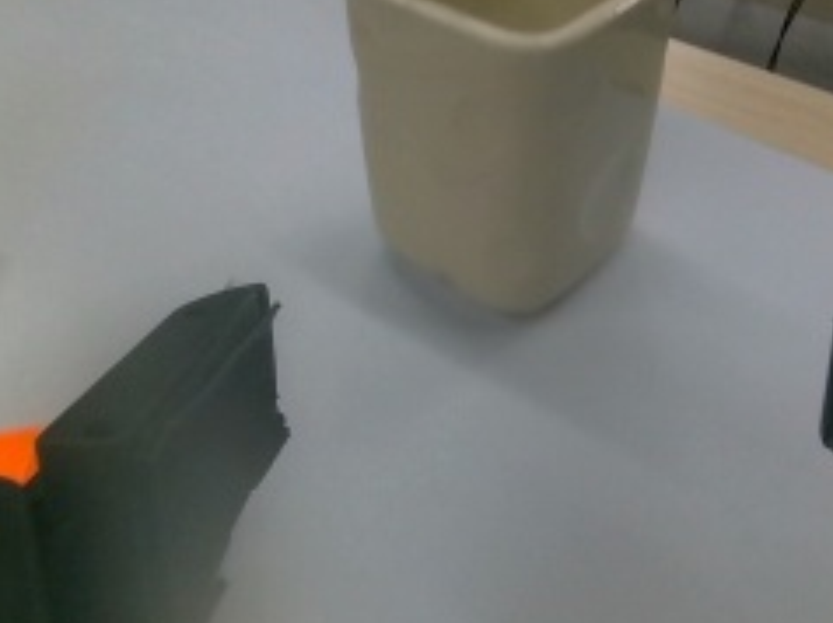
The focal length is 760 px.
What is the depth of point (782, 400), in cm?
24.2
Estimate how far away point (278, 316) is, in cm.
26.7
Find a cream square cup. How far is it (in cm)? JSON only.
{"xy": [509, 1], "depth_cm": 26.8}
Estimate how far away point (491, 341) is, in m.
0.26
